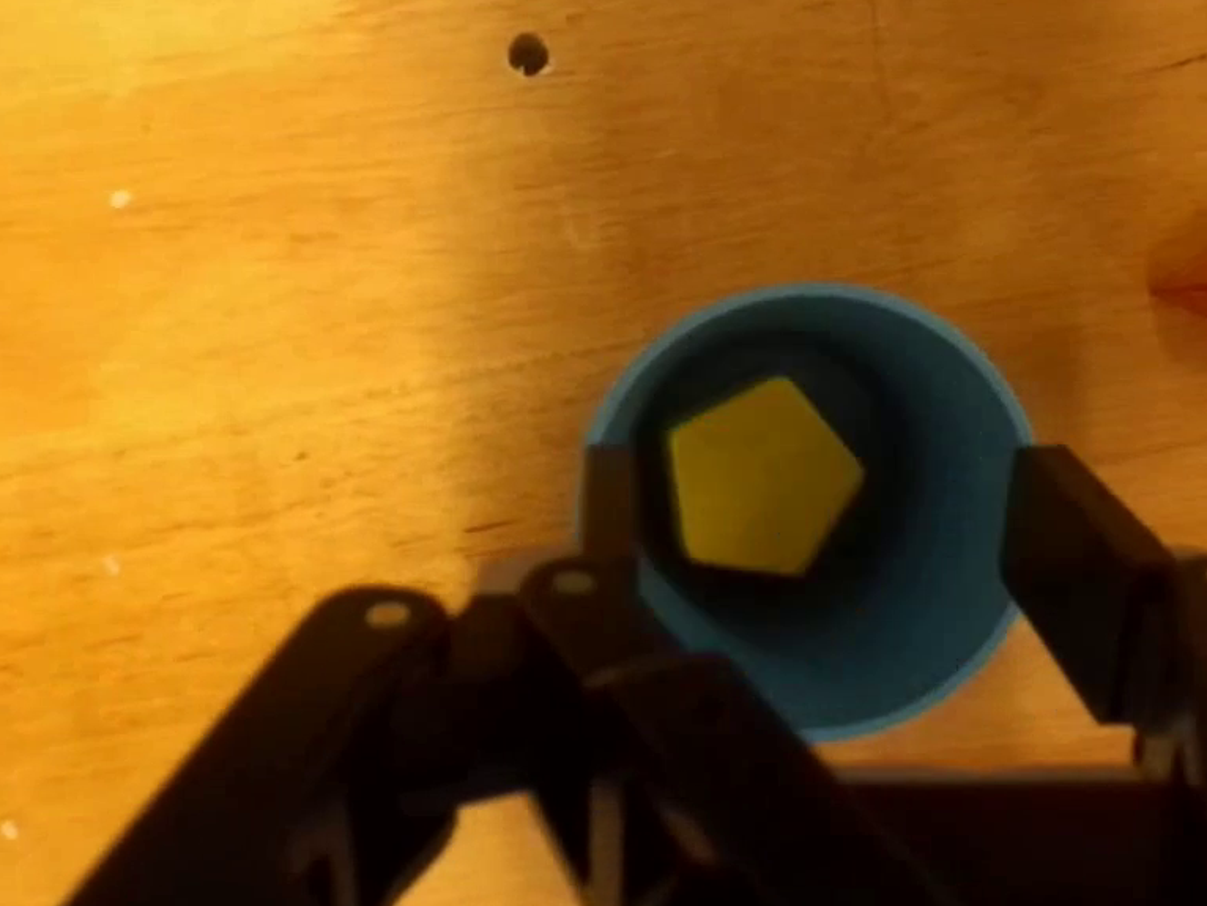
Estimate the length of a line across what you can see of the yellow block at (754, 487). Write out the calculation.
True size ≈ 3.9 cm
Endpoints: (694, 415), (812, 557)
Size in the image = √((812 - 694)² + (557 - 415)²) = 185 px
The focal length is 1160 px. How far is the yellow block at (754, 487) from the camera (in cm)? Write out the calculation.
Distance from the camera = focal length · true size / size in the image = 1160 · 3.9 / 185 = 24.5 cm
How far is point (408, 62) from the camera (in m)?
0.28
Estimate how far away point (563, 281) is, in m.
0.29
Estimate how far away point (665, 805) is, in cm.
8.6
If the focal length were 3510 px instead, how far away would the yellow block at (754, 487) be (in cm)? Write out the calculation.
Distance from the camera = focal length · true size / size in the image = 3510 · 3.9 / 185 = 74.0 cm
